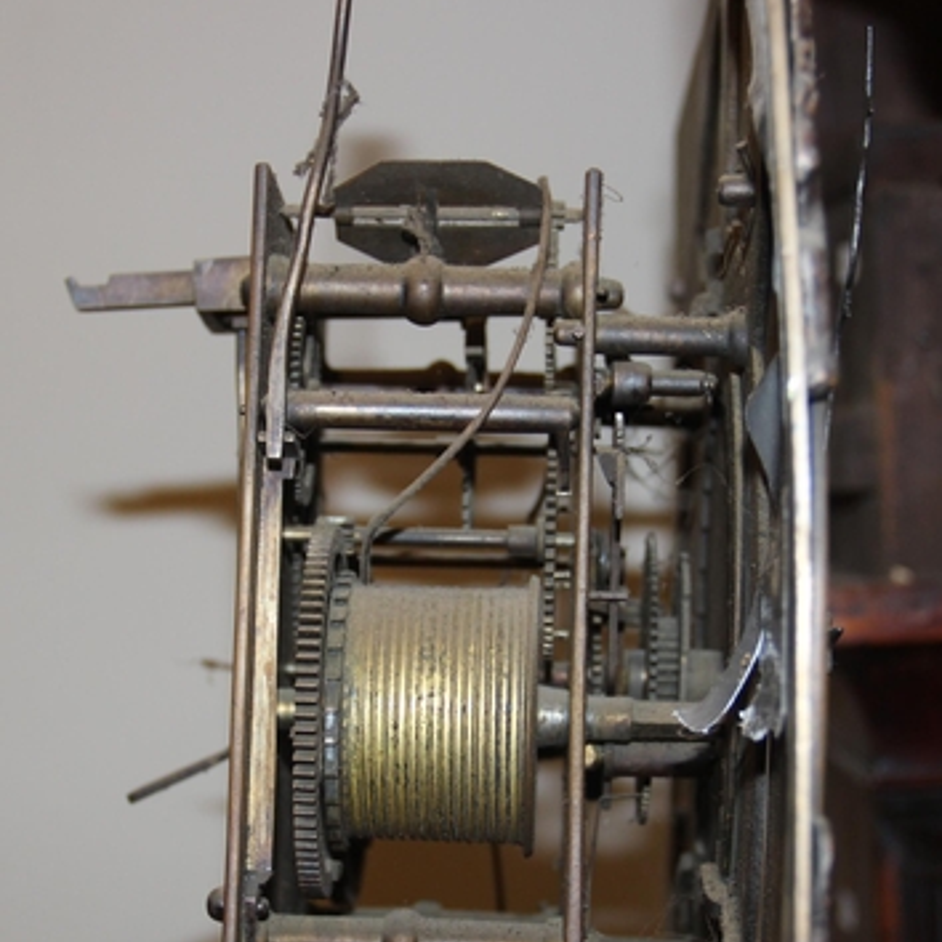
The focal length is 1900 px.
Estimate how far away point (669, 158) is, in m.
0.499
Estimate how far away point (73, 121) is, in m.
0.487
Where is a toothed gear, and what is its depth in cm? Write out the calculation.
Location: (315, 709)
Edge pixels: (310, 895), (320, 520)
Apparent span = sqrt((320 - 310)**2 + (895 - 520)**2) = 375 px
Real span ~ 7.3 cm
Depth = focal length * real span / apparent span = 1900 * 7.3 / 375 = 37.0 cm
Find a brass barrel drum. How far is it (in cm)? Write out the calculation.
Location: (440, 714)
Edge pixels: (437, 839), (443, 589)
Apparent span = sqrt((443 - 437)**2 + (839 - 589)**2) = 250 px
Real span ~ 4.9 cm
Depth = focal length * real span / apparent span = 1900 * 4.9 / 250 = 37.2 cm
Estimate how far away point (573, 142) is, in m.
0.479
